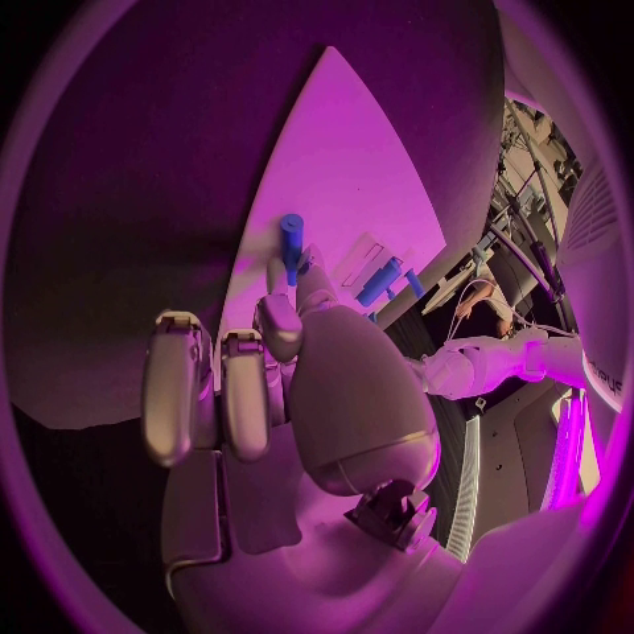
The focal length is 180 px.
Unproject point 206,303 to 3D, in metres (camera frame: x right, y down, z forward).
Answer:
(-0.087, -0.009, 0.130)

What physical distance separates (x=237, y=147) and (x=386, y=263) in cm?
16.5

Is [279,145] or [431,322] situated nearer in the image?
[279,145]

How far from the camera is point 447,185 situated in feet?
0.507

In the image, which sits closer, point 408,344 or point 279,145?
point 279,145

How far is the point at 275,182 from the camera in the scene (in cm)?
8.5

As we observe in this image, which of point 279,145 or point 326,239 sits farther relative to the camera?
point 326,239

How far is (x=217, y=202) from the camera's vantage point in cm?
8.0

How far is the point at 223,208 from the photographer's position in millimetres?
84

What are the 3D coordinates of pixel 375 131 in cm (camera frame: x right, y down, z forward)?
(3.8, -9.0, 8.1)

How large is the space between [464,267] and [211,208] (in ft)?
6.027

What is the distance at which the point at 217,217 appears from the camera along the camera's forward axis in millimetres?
86

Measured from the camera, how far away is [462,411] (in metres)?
2.055

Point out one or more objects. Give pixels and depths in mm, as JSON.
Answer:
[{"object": "peg", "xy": [291, 241], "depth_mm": 108}, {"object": "board", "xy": [349, 159], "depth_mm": 91}]

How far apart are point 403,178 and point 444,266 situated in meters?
0.480

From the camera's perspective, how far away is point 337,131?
0.247 feet

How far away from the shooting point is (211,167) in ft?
0.215

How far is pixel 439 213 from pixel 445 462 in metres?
2.137
